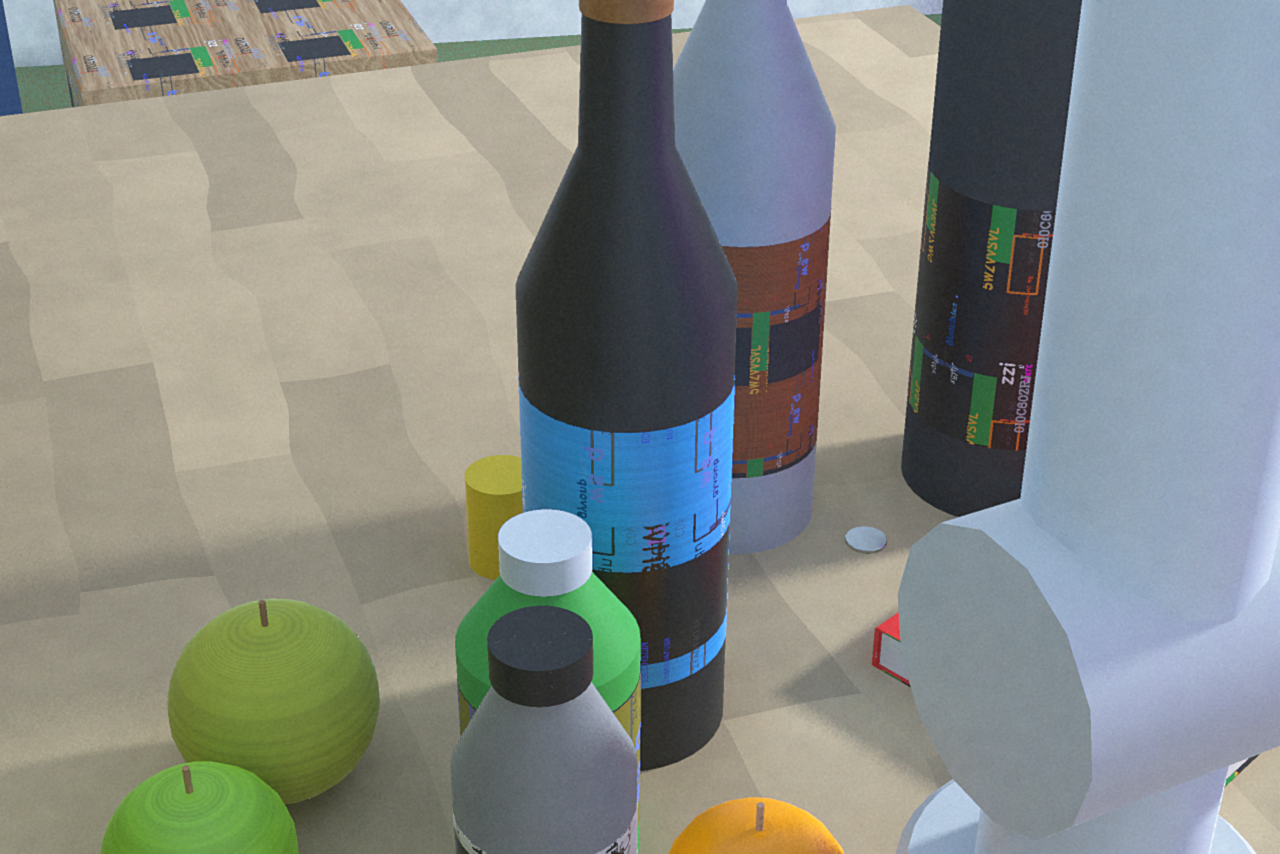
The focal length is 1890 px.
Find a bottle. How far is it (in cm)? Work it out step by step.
Pixel: (636, 372)
Endpoints: (518, 385), (734, 385)
Size in pixels = 734 − 518 = 216 px
Actual size ≈ 7.4 cm
Depth = focal length × actual size ÷ size in pixels = 1890 × 7.4 ÷ 216 = 64.8 cm
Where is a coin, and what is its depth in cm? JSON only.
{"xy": [866, 540], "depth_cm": 83.7}
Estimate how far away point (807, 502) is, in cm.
84.2
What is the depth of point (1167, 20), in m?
0.440
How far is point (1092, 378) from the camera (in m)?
0.495
